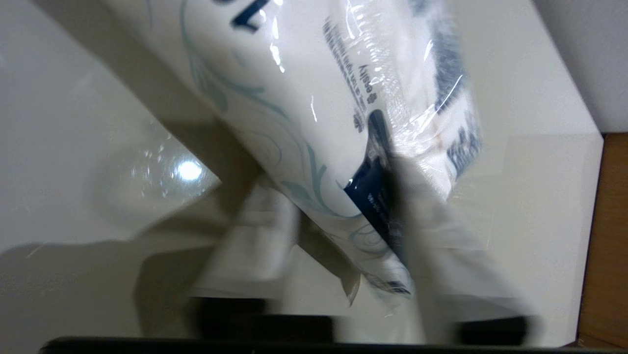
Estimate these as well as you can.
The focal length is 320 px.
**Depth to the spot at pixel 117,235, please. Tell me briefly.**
Approximately 4.6 inches.

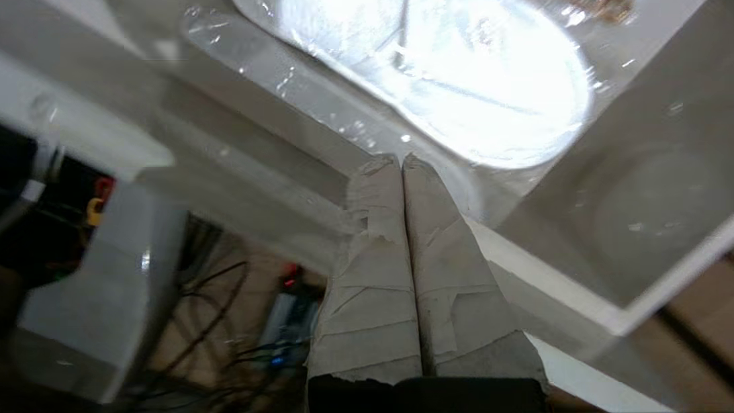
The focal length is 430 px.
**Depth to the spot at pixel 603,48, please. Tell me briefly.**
Approximately 13.1 inches.

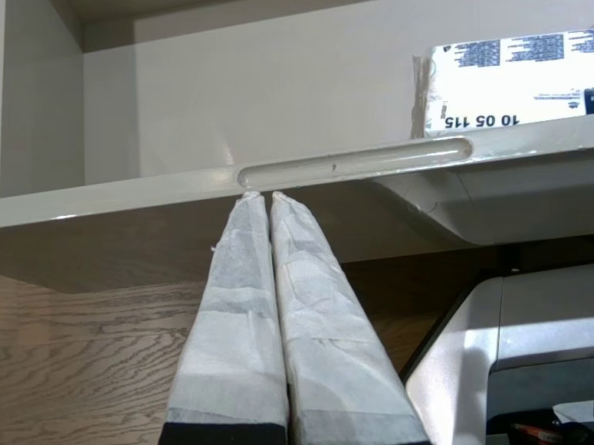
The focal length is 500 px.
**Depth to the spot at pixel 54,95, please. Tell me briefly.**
Approximately 18.6 inches.

